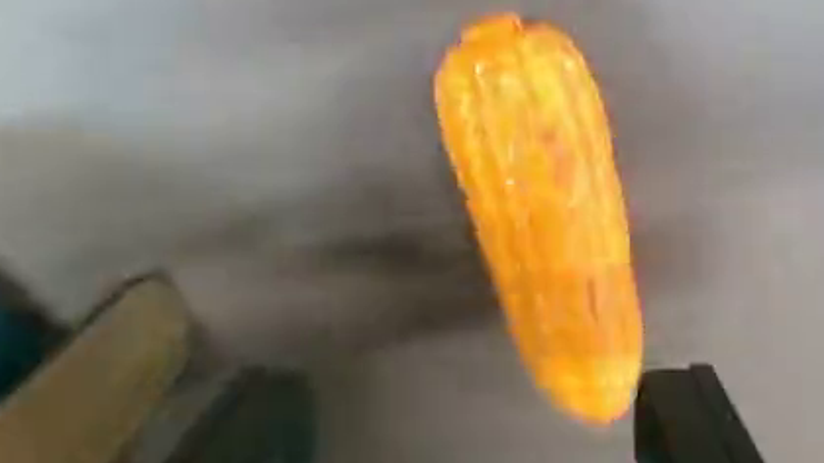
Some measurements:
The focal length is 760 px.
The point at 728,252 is 0 centimetres above the tabletop.
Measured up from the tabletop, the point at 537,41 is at 4 centimetres.
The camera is 24 centimetres above the tabletop.
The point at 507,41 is 4 centimetres above the tabletop.
